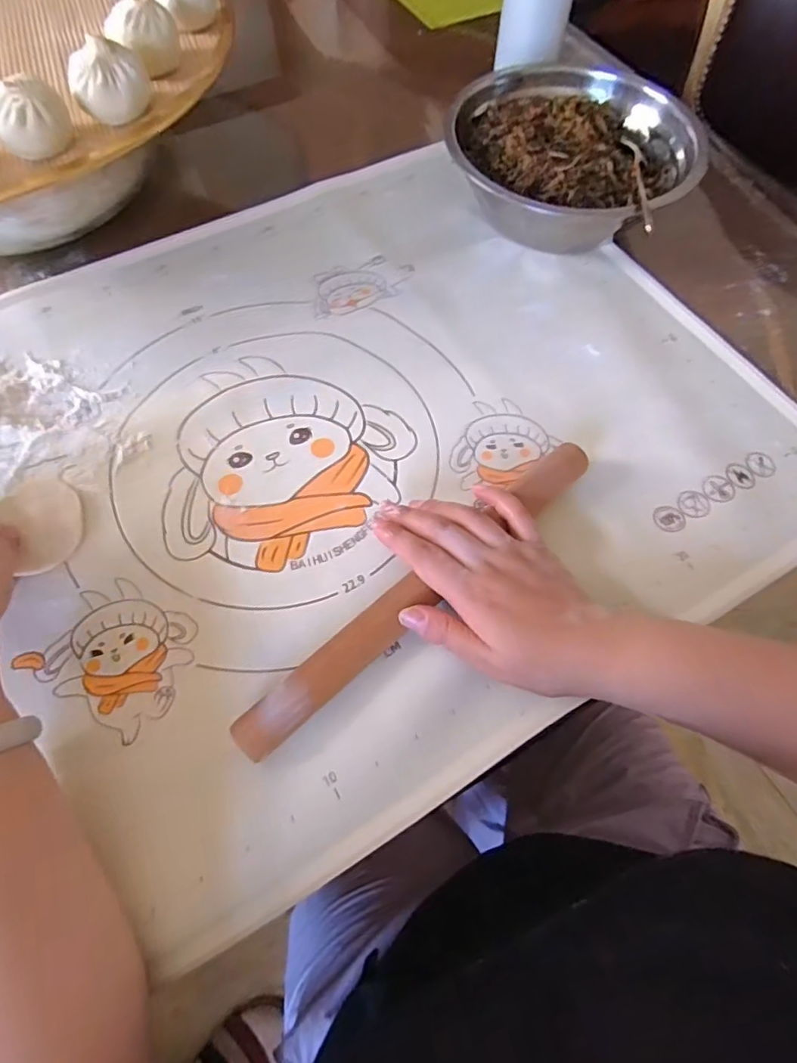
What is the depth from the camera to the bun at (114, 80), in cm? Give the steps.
Opposite edges: (109, 39), (109, 127)
Actual span parallel to the image plane ≈ 5.4 cm
Apparent span = 127 − 39 = 88 px
Focal length ≈ 560 px
Depth = focal length × actual span ÷ apparent span = 560 × 5.4 ÷ 88 = 34.4 cm
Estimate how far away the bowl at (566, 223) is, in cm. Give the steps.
Opposite edges: (448, 151), (709, 151)
Actual span parallel to the image plane ≈ 22.4 cm
Apparent span = 709 − 448 = 261 px
Depth = focal length × actual span ÷ apparent span = 560 × 22.4 ÷ 261 = 48.1 cm
